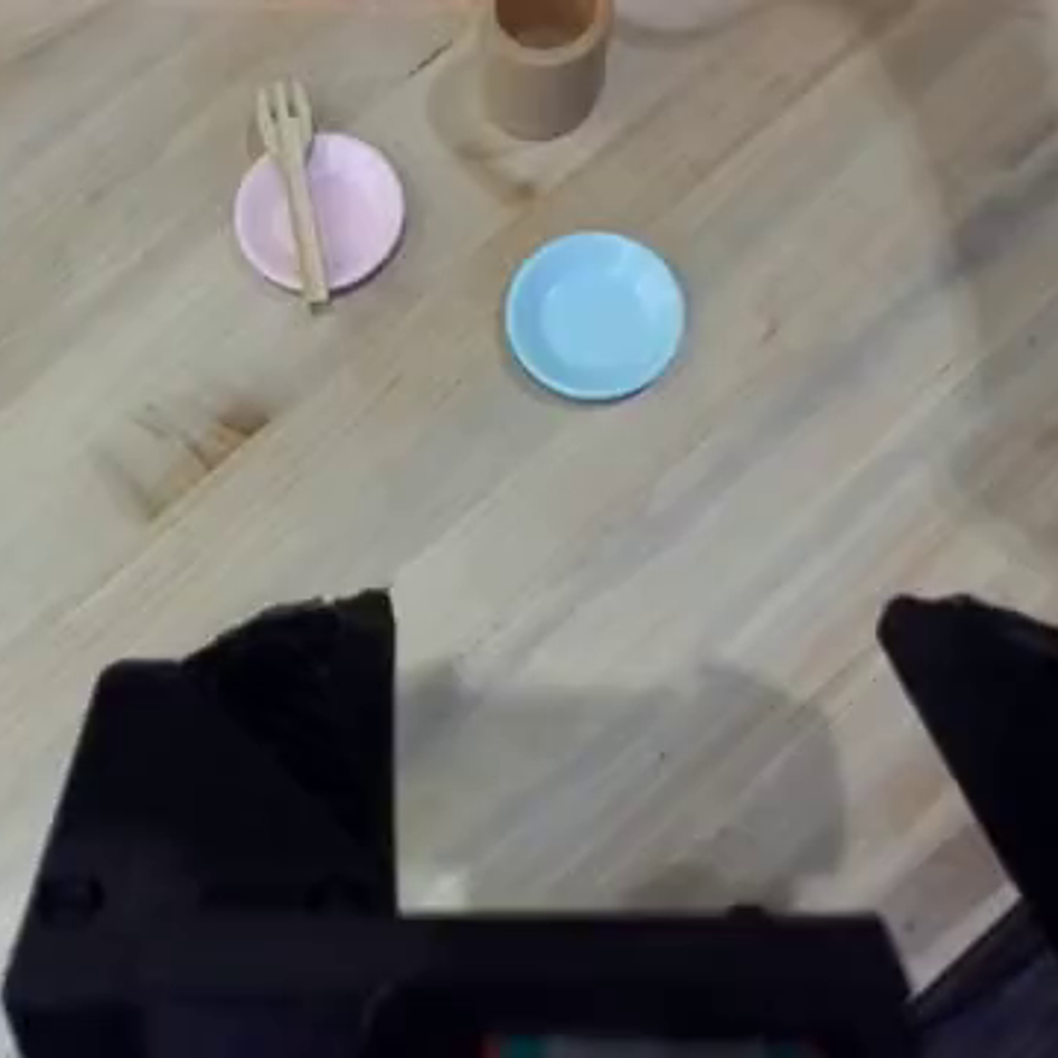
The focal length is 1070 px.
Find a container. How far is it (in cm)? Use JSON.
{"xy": [545, 60], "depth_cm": 45.2}
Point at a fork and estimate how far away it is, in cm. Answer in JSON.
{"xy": [298, 192], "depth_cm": 50.1}
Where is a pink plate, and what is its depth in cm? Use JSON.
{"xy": [357, 218], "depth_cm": 49.9}
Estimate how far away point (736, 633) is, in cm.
45.6
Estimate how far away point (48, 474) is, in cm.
49.1
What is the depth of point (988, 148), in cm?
49.0
